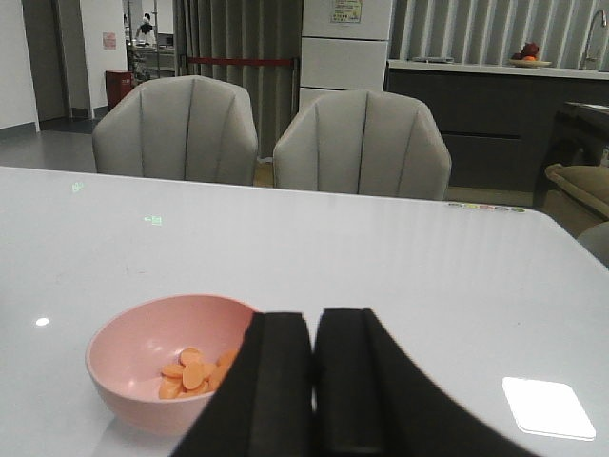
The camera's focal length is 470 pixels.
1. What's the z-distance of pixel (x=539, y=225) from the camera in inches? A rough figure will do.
31 in
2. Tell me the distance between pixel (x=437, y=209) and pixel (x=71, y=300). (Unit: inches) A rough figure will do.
24 in
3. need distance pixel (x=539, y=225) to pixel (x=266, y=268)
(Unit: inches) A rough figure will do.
19 in
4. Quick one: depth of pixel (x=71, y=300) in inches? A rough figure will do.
20 in
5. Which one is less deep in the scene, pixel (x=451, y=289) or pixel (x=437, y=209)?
Pixel (x=451, y=289)
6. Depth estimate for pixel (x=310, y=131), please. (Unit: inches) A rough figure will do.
52 in
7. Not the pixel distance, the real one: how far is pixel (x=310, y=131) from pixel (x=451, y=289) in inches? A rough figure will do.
32 in
